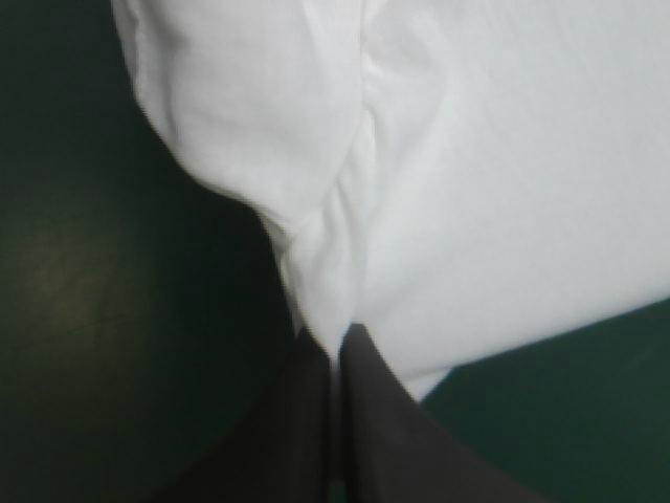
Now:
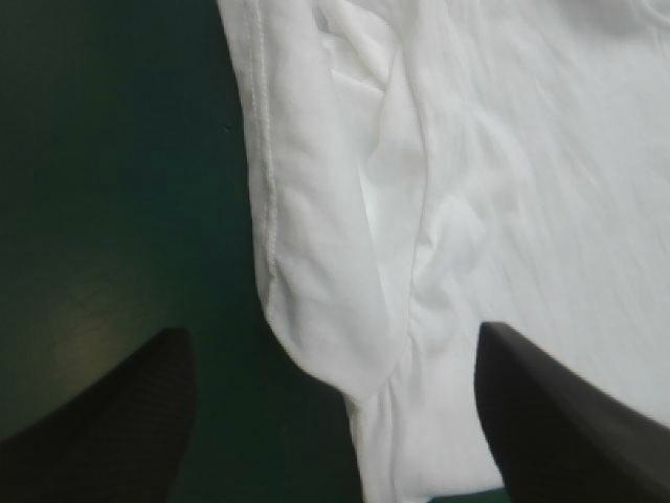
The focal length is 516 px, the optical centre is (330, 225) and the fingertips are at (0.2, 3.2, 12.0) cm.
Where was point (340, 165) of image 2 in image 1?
out of view
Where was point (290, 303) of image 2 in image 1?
[166, 55]
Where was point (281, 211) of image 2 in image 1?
out of view
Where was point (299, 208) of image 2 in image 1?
out of view
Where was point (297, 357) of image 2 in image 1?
[180, 153]
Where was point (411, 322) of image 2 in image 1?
[368, 88]
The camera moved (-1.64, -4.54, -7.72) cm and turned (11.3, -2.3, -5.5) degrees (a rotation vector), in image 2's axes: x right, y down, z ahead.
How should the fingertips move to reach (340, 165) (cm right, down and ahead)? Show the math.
Same point in image 1: out of view, so can't triangulate
Depth ≈ 19.1 cm
Right of the camera = (x - centre x) * depth / focal length = (340 - 330) * 19.1 / 516 = 0.4 cm
Down from the camera = (y - centre y) * depth / focal length = (165 - 225) * 19.1 / 516 = -2.2 cm
Offset = (right, down, depth) - fingertips = (0.4, -2.2, 19.1) - (0.2, 3.2, 12.0) = (0.2, -5.4, 7.1) cm
Between the fingers? no
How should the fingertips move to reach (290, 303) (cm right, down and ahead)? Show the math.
Same point in image 1: (166, 55)
Lens distortion: small
Corrected for the turn = (166, 55) rotated by (-11.3, 2.3, 5.5) degrees = (207, 150)
Shift in y = 150 - 303 = -153 px
Pixels from centre = 150 - 225 = -75 px
Depth = (focal length * move down - pixels from centre * move ahead) / shift = (516 * (-4.54) - (-75) * (-7.72)) / (-153) = (-2342.64 - 579) / (-153) = -2921.64 / (-153) = 19.1 cm
Right of the camera = (x - centre x) * depth / focal length = (290 - 330) * 19.1 / 516 = -1.5 cm
Down from the camera = (y - centre y) * depth / focal length = (303 - 225) * 19.1 / 516 = 2.9 cm
Offset = (right, down, depth) - fingertips = (-1.5, 2.9, 19.1) - (0.2, 3.2, 12.0) = (-1.7, -0.3, 7.1) cm
Between the fingers? no
